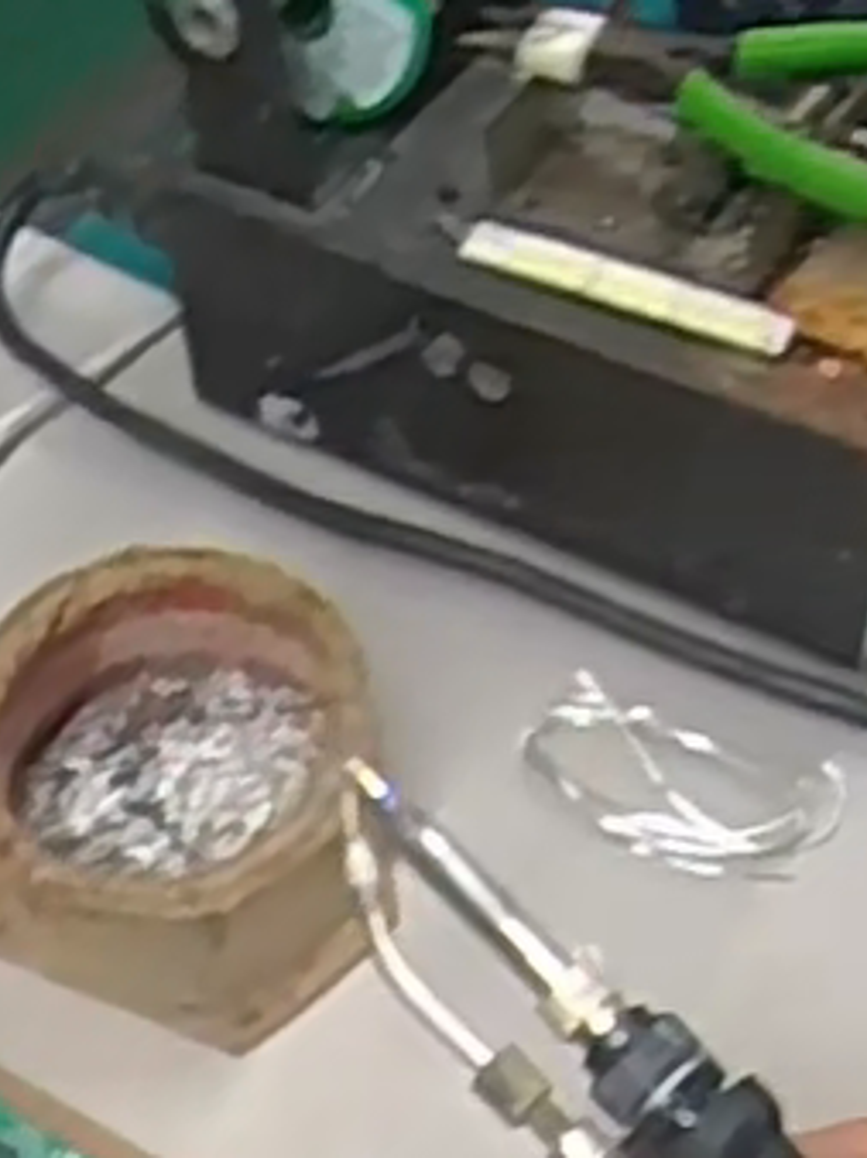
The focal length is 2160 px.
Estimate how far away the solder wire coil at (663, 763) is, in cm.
45.2
